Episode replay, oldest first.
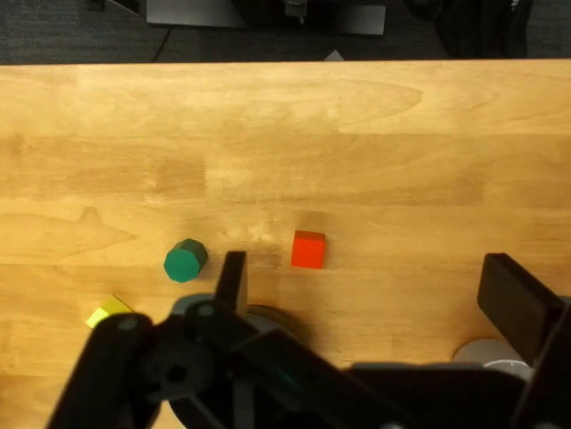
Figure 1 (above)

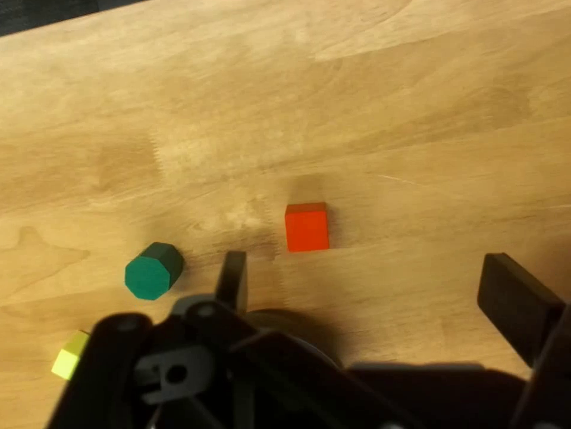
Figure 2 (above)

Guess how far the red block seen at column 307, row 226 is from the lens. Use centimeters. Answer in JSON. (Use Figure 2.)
{"result_cm": 34.0}
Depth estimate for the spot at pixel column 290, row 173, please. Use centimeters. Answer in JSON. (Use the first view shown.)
{"result_cm": 47.0}
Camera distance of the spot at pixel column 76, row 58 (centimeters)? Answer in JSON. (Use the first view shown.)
{"result_cm": 127.9}
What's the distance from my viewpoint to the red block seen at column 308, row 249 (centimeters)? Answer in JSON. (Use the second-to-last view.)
{"result_cm": 45.8}
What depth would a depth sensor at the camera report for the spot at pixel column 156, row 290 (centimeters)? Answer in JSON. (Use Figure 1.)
{"result_cm": 51.7}
